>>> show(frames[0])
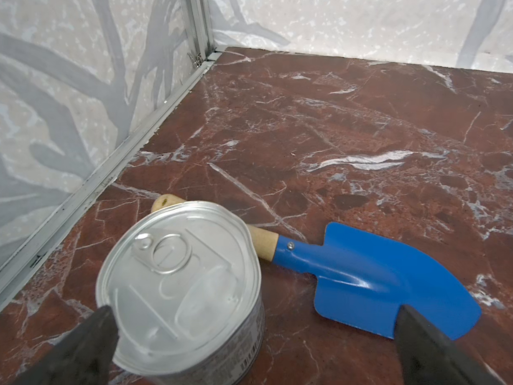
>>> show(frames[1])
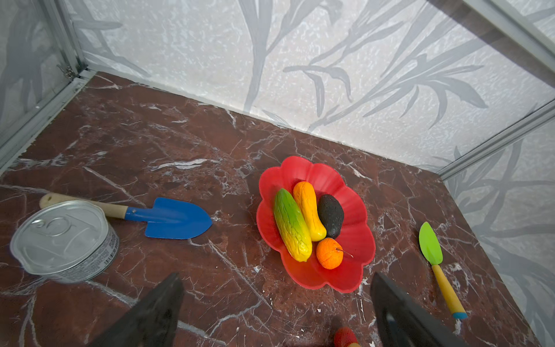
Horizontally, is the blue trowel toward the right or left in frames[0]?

right

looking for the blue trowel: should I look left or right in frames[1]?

left

